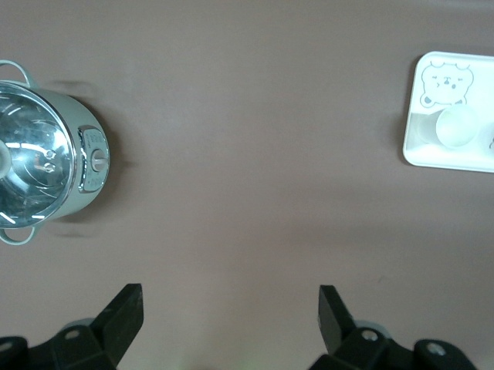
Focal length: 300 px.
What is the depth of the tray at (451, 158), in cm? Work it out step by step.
True size ≈ 22.2 cm
Edges: (447, 168), (457, 53)
Size in pixels = √((457 - 447)² + (168 - 53)²) = 115 px
Depth = focal length × true size / size in pixels = 300 × 22.2 / 115 = 57.9 cm
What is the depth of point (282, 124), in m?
0.60
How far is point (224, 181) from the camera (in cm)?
62.3
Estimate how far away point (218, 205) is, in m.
0.63
